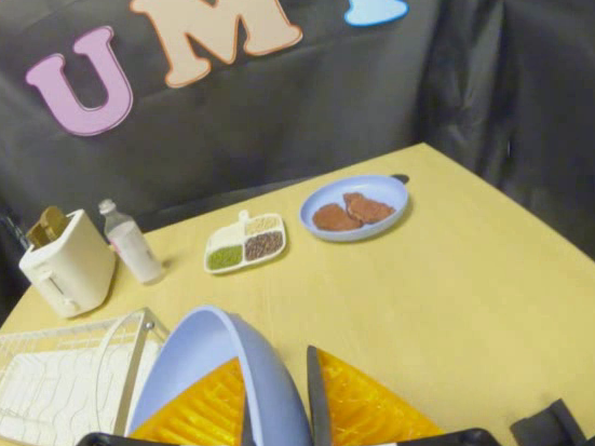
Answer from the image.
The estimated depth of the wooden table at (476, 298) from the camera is 16.2 inches.
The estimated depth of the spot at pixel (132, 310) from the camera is 23.8 inches.
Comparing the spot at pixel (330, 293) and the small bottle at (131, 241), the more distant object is the small bottle at (131, 241).
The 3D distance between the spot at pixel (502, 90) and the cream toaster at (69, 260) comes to 45.1 inches.
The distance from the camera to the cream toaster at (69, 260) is 22.4 inches.
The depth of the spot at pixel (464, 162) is 35.1 inches.
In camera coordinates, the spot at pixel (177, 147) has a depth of 34.8 inches.
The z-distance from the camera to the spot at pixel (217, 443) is 3.1 inches.
